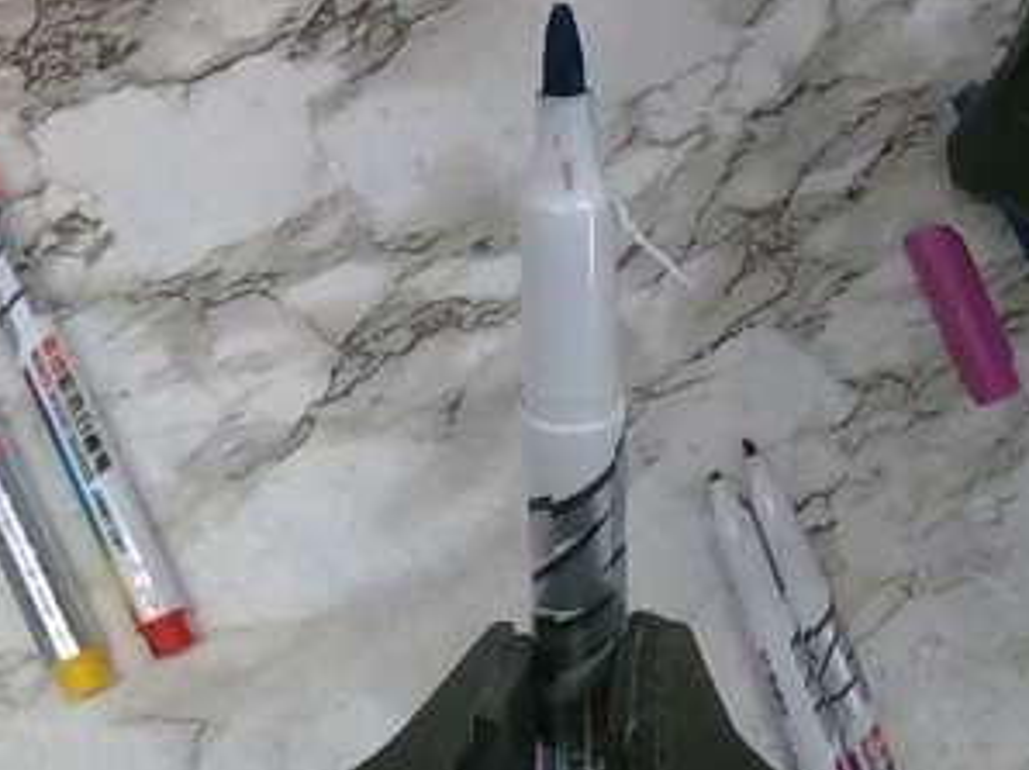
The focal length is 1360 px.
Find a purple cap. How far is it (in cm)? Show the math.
Position in the image: (961, 309)
Endpoints: (927, 227), (1001, 398)
Size in pixels = √((1001 − 927)² + (398 − 227)²) = 186 px
True size ≈ 4.1 cm
Distance = focal length × true size ÷ size in pixels = 1360 × 4.1 ÷ 186 = 30.0 cm
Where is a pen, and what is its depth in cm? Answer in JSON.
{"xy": [574, 416], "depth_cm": 12.9}
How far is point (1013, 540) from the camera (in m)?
0.307
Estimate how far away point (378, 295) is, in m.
0.289
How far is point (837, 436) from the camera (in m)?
0.303
